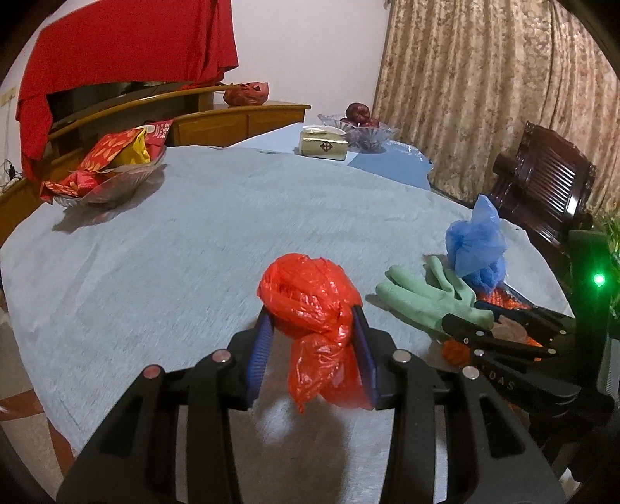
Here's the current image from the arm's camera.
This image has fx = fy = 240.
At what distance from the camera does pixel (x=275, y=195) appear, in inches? Somewhere near 14.9 in.
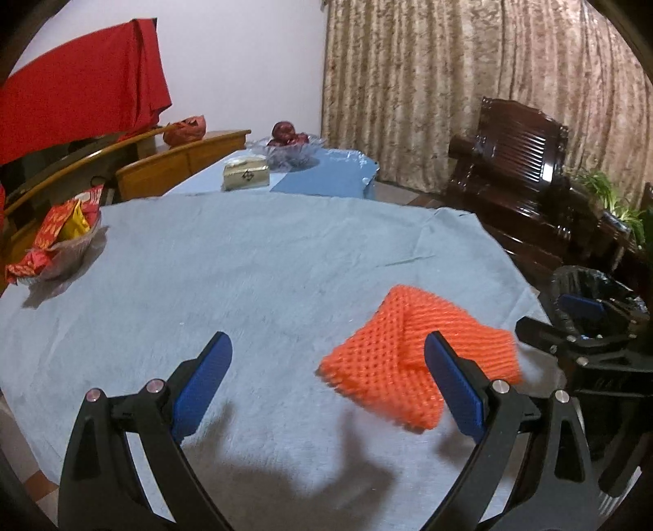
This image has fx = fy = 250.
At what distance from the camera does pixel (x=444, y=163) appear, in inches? Somewhere near 73.8 in.
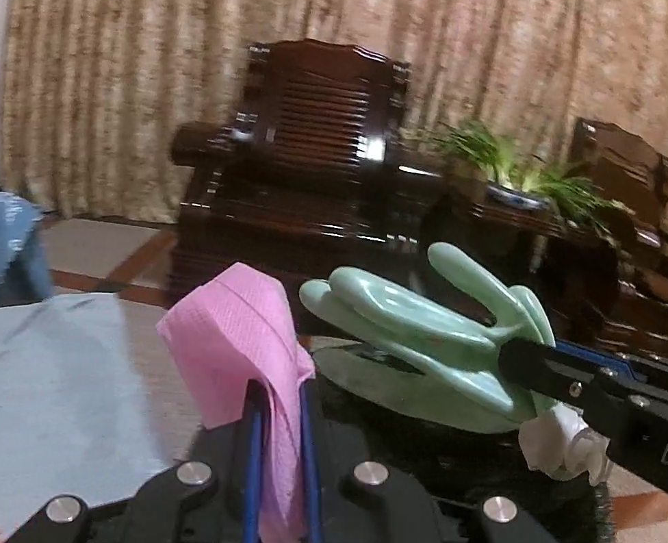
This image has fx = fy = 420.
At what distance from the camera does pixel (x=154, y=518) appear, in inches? Somewhere near 2.3 in.
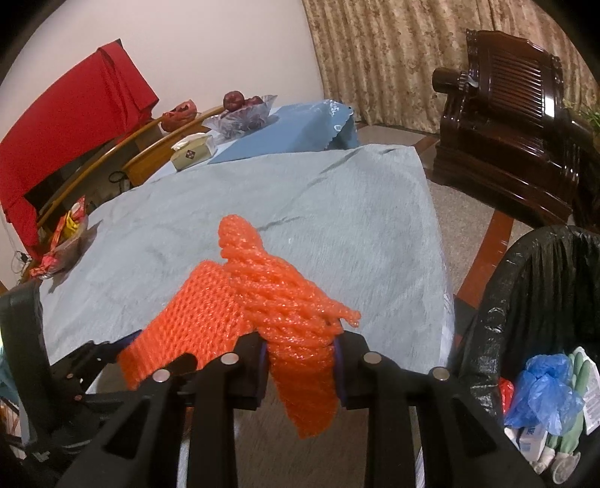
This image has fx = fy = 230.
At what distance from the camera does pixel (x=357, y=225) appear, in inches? Somewhere near 8.7 in.
